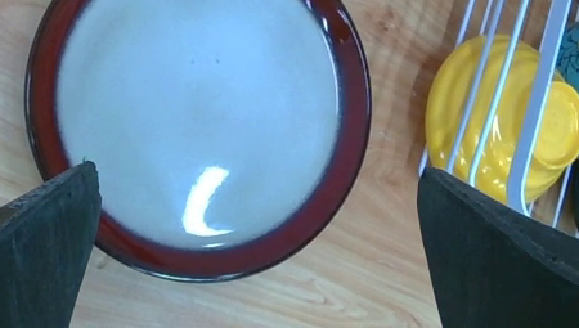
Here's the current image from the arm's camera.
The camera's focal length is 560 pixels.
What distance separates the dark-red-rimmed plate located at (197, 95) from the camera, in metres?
0.320m
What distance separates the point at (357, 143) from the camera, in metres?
0.354m
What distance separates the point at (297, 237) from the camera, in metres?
0.340m
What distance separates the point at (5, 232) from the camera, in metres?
0.095m
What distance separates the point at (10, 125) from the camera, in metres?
0.282m
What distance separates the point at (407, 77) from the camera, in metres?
0.396m
